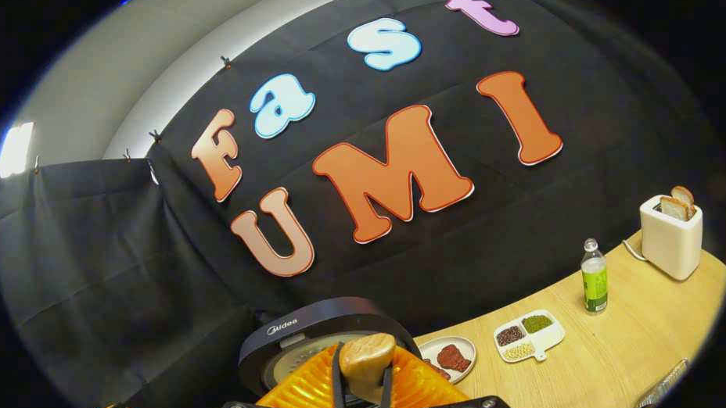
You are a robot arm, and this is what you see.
(1) From where the camera sits, does pixel (527, 242) lie nearer than the lid at (317, 333)? Format: JSON
Solution: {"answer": false}
(2) Seen from the camera, which is farther off, pixel (504, 251) or pixel (482, 342)? Format: JSON
Solution: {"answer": "pixel (504, 251)"}
(3) How far back from the lens is pixel (488, 280) (centimeters)? Format: JSON
Solution: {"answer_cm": 63.5}
(4) Pixel (346, 74) — depth (centimeters)? Format: JSON
Solution: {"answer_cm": 64.9}
(5) How far off is pixel (376, 171) from whoever took this picture (centimeters)? Format: JSON
Solution: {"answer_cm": 66.7}
